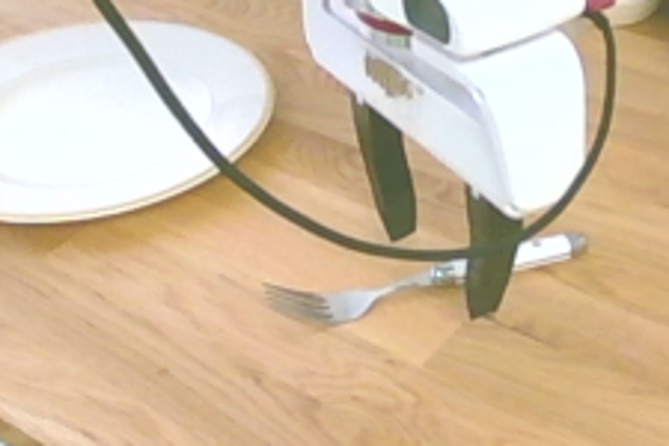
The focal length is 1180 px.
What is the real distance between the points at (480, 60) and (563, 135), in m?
0.050
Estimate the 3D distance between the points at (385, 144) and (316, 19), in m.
0.074
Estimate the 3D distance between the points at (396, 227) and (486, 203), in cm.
12.4
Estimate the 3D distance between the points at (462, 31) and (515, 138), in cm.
5.1
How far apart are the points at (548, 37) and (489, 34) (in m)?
0.036
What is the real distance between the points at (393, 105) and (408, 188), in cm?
8.7
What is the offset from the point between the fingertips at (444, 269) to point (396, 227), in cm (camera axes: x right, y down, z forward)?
-2.7, -2.3, 2.0
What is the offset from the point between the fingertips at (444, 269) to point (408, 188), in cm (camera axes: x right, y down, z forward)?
-2.0, -4.4, 1.1
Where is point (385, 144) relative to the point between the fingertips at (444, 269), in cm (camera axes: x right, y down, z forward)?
-3.1, -6.7, -1.4
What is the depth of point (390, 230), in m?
0.659
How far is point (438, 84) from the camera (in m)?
0.530
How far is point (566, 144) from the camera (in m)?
0.500
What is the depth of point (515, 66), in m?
0.478
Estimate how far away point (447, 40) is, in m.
0.473
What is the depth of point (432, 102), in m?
0.537
